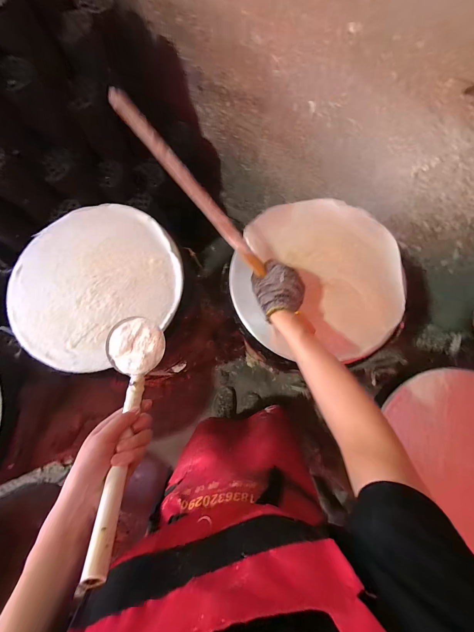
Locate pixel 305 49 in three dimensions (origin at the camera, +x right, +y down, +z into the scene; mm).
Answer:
(177, -687, 684)

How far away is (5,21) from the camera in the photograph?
0.59m

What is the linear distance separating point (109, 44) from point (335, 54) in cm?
64.3

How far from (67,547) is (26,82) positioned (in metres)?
0.99

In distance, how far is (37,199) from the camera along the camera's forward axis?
0.82 metres

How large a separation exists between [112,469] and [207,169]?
128.3 cm

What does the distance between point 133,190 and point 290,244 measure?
652 millimetres

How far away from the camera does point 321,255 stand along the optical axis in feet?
1.94

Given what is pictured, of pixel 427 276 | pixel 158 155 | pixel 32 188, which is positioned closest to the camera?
pixel 158 155

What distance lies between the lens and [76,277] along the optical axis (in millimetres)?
576

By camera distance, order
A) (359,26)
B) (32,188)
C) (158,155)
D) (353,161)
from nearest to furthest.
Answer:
(158,155), (359,26), (32,188), (353,161)

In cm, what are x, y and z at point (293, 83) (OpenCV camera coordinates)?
(16.5, -67.4, 76.9)

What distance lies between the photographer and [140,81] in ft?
2.96

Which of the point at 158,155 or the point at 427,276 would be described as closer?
the point at 158,155

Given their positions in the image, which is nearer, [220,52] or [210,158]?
[220,52]

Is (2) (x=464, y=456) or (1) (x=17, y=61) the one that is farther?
(1) (x=17, y=61)

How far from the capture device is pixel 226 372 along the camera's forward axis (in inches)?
52.80

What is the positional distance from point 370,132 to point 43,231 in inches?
36.40

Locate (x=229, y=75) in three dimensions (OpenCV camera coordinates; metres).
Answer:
(-0.024, -0.780, 0.860)

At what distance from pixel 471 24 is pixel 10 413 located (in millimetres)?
1203

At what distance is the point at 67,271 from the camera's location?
22.86 inches

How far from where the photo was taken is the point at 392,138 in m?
0.76

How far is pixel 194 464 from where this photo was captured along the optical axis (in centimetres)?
54.7
